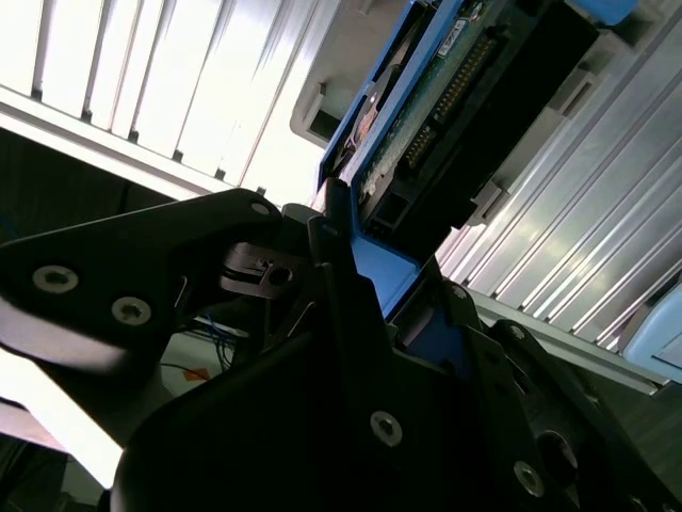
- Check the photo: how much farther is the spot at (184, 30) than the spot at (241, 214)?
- approx. 22.0 centimeters
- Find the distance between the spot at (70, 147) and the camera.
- approx. 36.8 centimeters
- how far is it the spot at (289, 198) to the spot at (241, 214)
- approx. 30.0 centimeters
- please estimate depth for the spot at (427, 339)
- approx. 11.7 centimeters
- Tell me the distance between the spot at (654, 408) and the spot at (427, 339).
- approx. 229.3 centimeters
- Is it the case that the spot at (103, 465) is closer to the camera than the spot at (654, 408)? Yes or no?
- yes
